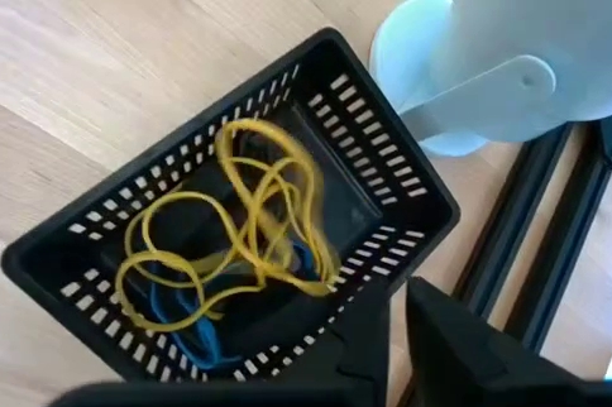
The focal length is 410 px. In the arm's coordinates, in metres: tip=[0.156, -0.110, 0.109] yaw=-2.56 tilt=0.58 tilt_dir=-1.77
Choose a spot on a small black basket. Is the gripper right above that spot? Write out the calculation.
Small black basket: pixel (391, 206)
Spot straight below the gripper: (292, 269)
Error right in the picture: about 0.059 m
Error up in the picture: about 0.034 m
Picture right, in the arm's axes = (cos(yaw), sin(yaw)) = (cos(-2.56), sin(-2.56)) = (-0.836, -0.549)
Picture up, in the arm's axes = (-sin(yaw), cos(yaw)) = (0.549, -0.836)
Move = error right * picture right + error up * picture up = 0.059 * (-0.836, -0.549) + 0.034 * (0.549, -0.836) = (-0.031, -0.061) m
New position = tip + move = (0.156, -0.110) + (-0.031, -0.061) = (0.125, -0.171) m
Length of the move = sqrt((-0.031)^2 + (-0.061)^2) = 0.068 m
Lined up (within 0.02 m)? 0.068 >= 0.02, so no
